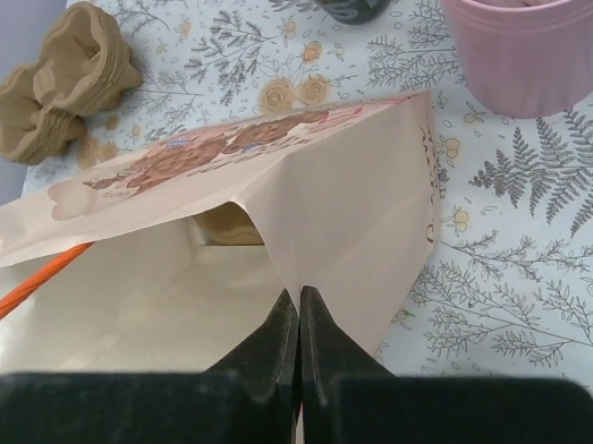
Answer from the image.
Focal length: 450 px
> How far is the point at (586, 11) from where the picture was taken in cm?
Roughly 20.6 centimeters.
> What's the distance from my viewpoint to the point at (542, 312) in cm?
Looks like 31.9 centimeters.
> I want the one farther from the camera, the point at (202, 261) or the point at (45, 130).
Probably the point at (45, 130).
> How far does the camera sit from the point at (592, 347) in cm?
Roughly 30.2 centimeters from the viewpoint.
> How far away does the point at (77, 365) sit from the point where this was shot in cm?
Around 27.9 centimeters.
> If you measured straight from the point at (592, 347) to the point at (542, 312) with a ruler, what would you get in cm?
Straight line: 3.9 centimeters.
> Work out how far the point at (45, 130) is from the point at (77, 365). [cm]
Close to 34.4 centimeters.
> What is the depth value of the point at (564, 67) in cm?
Around 25.8 centimeters.
